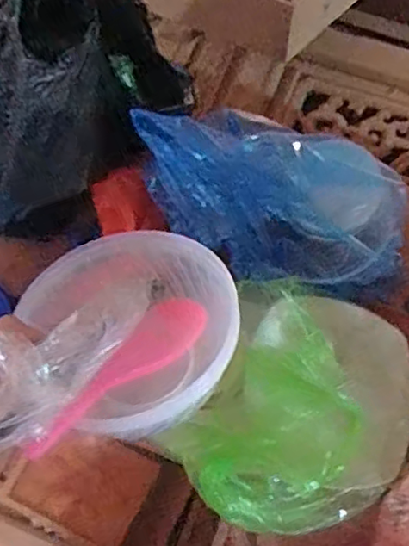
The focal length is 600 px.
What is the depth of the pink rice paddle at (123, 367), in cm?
45.9
